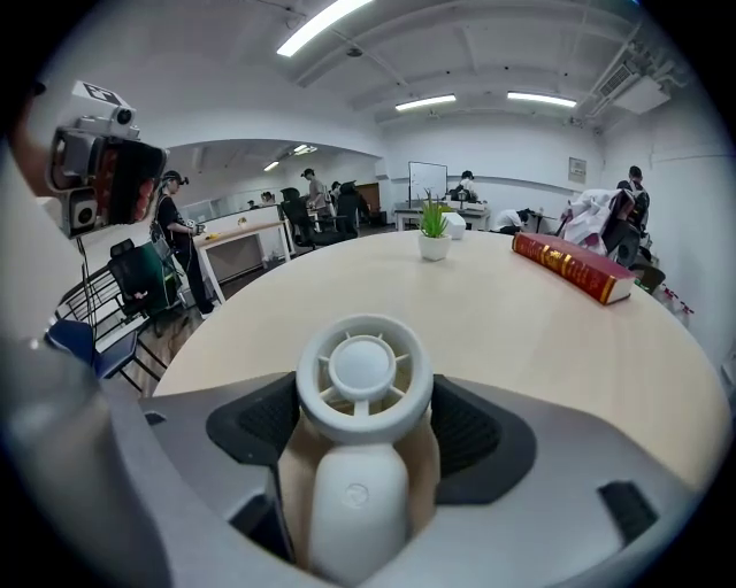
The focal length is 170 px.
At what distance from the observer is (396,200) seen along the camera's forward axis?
494.7 cm

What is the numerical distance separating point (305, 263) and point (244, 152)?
18.059 feet

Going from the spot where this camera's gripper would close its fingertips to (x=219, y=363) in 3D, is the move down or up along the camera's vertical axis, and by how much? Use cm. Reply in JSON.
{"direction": "down", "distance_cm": 2.4}

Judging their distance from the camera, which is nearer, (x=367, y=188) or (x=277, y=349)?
(x=277, y=349)

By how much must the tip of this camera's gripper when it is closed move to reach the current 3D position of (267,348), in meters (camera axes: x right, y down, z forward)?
(-0.099, 0.008, 0.054)

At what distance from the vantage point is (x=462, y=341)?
0.493ft

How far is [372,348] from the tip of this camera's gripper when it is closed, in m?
0.038

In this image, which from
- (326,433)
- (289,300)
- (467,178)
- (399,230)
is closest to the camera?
(326,433)

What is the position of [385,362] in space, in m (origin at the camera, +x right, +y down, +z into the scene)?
(0.007, 0.033, 0.075)

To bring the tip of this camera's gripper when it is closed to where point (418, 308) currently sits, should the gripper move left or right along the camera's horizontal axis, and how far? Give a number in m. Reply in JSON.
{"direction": "right", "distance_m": 0.066}

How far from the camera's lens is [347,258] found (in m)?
0.396

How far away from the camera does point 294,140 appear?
2.477 m

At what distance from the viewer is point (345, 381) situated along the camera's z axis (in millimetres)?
71

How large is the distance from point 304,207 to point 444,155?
158.98 inches

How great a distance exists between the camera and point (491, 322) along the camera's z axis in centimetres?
16.8

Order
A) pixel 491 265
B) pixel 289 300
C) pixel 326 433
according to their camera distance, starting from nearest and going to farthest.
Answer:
pixel 326 433 < pixel 289 300 < pixel 491 265

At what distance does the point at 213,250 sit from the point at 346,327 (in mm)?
2980

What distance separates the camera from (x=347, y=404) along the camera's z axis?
0.070 metres

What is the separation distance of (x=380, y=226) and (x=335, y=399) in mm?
5479

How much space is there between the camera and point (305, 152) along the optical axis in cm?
412.7

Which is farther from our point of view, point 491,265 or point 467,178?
point 467,178

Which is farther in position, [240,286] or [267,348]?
[240,286]

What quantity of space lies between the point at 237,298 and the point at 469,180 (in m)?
4.389

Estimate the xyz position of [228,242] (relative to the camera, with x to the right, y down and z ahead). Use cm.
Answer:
(-209.5, -70.0, 211.8)

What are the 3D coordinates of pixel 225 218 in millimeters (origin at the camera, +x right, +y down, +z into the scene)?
(-2087, -1038, 2000)

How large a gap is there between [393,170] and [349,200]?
140.23 inches

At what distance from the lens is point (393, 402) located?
0.222 feet
